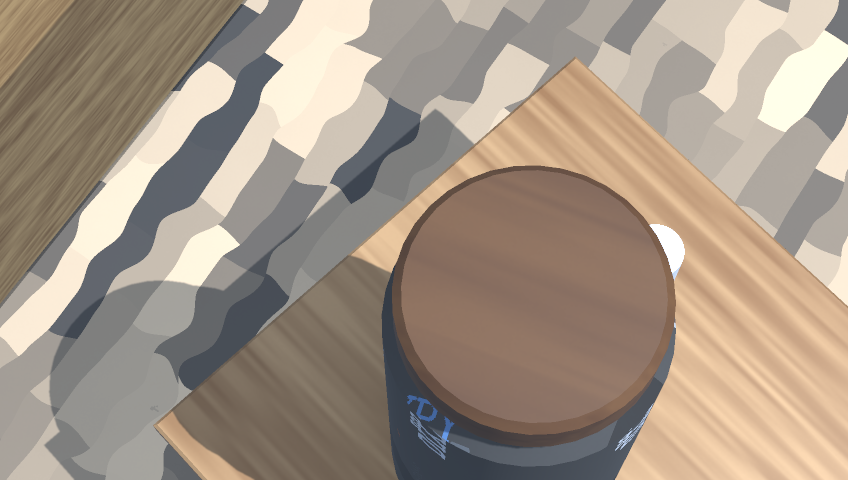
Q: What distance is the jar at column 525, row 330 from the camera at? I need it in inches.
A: Estimated at 13.4 inches.
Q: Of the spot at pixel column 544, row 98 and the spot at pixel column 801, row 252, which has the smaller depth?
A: The spot at pixel column 544, row 98 is in front.
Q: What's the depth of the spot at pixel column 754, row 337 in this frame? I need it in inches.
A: The camera is 19.1 inches from the spot at pixel column 754, row 337.
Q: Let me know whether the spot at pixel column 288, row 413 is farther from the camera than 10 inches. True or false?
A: True.
